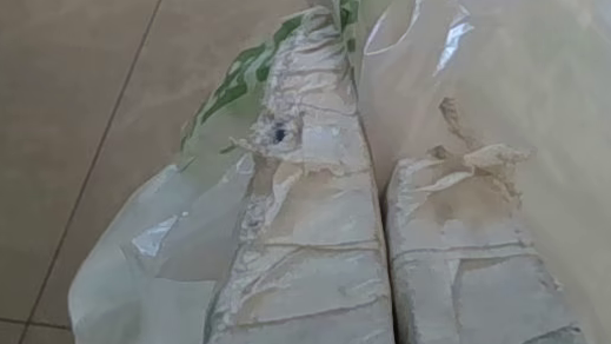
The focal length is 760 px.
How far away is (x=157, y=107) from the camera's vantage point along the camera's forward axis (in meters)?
1.043

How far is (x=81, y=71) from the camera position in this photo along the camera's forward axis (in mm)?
1094

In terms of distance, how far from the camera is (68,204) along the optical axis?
953mm

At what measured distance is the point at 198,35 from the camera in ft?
3.691

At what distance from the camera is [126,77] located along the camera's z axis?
1080 millimetres

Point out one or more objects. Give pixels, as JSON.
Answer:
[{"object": "trash bag", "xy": [599, 127]}]

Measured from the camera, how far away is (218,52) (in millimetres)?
1105

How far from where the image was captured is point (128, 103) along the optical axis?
1.051 meters

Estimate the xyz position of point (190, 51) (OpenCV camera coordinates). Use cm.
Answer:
(-17.0, -17.7, 110.8)

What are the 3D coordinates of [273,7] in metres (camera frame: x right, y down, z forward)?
(-0.050, -0.254, 1.163)

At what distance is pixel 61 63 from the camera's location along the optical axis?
3.627ft
